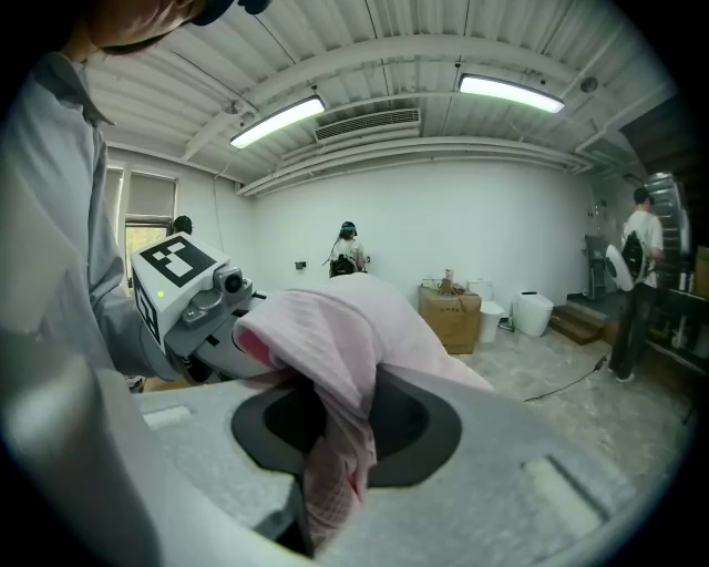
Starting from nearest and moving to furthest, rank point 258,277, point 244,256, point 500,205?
point 500,205 → point 244,256 → point 258,277

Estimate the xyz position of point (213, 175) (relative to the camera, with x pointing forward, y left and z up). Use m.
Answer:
(2.100, 2.352, 1.799)

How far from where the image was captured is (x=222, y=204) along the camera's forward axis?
2357 mm

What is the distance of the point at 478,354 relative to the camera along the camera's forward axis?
58.47 inches

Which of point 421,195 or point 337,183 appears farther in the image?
point 337,183

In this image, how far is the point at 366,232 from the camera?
8.129 ft

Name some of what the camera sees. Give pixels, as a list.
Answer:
- cloth [332,409]

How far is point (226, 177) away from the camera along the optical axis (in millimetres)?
2358

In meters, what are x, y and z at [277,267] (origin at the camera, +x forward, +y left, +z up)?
(3.081, 1.417, 0.254)

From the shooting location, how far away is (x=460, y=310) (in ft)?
4.906

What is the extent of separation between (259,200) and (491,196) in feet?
13.286

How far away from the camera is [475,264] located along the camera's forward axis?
205.3 cm

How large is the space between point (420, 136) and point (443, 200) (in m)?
1.037

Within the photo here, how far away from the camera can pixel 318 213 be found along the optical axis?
2.658 meters

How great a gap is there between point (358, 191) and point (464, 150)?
162.4cm

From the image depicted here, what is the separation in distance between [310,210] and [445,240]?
218.5 centimetres

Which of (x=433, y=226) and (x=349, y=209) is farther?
(x=349, y=209)

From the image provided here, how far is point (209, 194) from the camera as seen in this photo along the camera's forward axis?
2.107 meters
